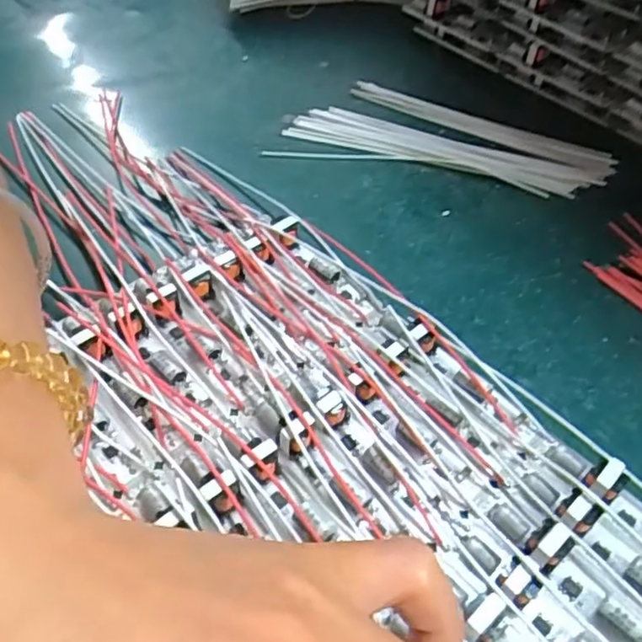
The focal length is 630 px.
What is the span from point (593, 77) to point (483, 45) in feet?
0.207

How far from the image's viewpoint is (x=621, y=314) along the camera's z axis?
247 millimetres

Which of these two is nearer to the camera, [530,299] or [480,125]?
[530,299]

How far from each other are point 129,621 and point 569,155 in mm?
284

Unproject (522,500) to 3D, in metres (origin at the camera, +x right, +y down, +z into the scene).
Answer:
(0.063, 0.056, 0.196)

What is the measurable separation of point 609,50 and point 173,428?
259mm

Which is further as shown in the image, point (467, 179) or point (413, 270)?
point (467, 179)

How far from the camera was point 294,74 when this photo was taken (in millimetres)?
348

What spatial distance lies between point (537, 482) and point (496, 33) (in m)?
0.253

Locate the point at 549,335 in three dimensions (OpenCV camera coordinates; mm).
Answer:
(87, 6, 240)

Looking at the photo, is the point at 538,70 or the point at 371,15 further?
the point at 371,15

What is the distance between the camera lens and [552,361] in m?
0.233

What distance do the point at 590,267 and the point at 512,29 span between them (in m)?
0.150

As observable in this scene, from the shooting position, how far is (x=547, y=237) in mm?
271

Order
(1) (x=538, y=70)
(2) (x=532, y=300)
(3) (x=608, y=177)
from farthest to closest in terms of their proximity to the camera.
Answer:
(1) (x=538, y=70), (3) (x=608, y=177), (2) (x=532, y=300)

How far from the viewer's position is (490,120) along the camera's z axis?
329mm

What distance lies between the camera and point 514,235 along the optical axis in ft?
0.894

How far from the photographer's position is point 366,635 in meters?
0.125

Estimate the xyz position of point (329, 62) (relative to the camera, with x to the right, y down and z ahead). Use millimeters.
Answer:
(5, -146, 357)

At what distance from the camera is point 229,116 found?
12.88 inches

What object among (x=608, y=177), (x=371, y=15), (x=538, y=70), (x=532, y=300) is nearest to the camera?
(x=532, y=300)

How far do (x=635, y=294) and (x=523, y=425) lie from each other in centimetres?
8.3

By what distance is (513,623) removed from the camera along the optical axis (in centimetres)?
17.0
